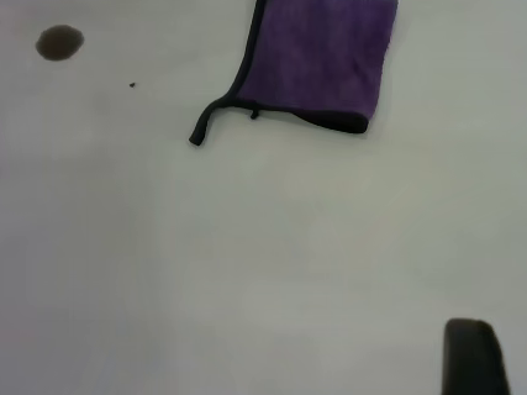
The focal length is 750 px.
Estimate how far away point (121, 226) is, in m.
0.508
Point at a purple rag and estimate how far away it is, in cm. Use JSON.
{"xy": [321, 32], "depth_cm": 58.0}
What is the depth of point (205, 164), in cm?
53.4
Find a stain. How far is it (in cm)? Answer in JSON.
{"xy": [58, 42], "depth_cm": 58.7}
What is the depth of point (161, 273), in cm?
49.2
